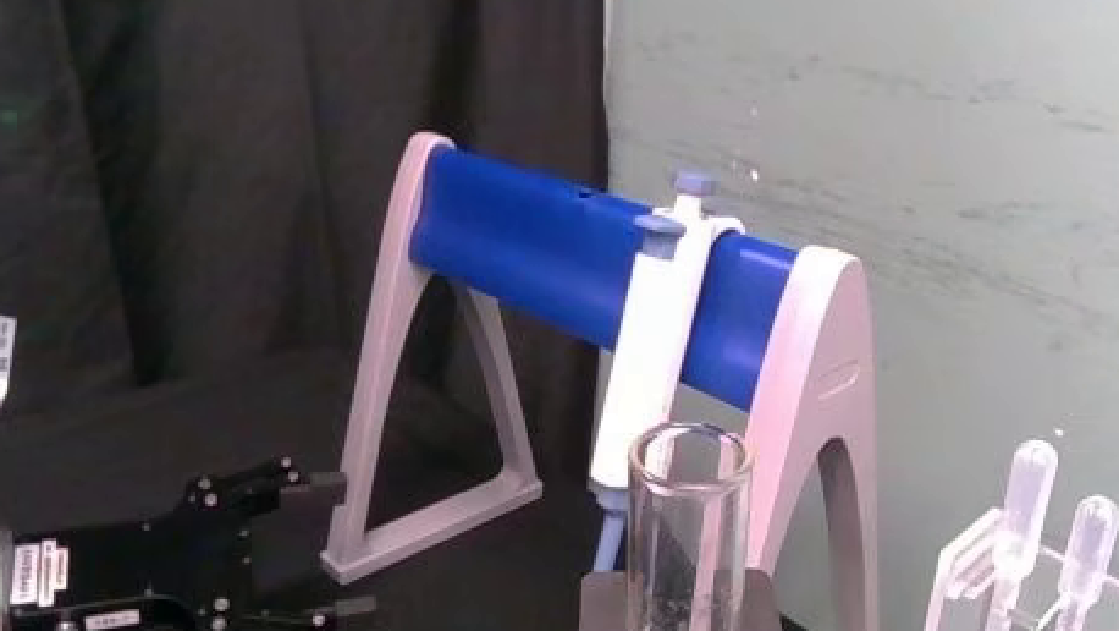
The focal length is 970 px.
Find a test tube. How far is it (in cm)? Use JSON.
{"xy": [687, 468], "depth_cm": 13.7}
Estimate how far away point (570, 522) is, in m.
0.696
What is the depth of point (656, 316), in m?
0.404
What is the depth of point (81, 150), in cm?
76.4
